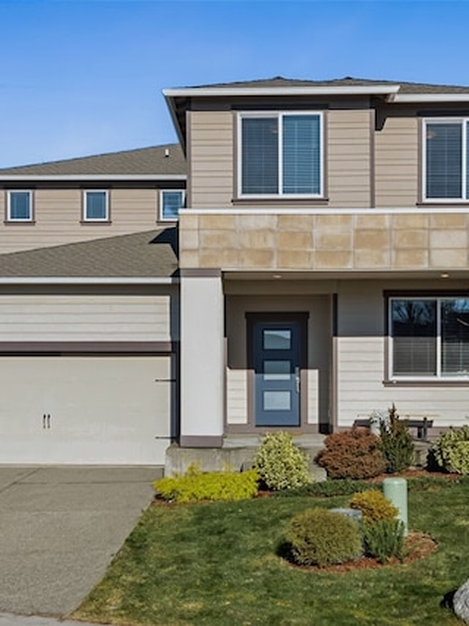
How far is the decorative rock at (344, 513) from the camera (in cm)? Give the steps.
Edge pixels: (329, 509), (362, 520)
Actual size ≈ 36.2 cm
Size in pixels = sqrt((362 - 329)^2 + (520 - 509)^2) = 35 px
Focal length ≈ 740 px
Depth = focal length * actual size / size in pixels = 740 * 36.2 / 35 = 765.4 cm
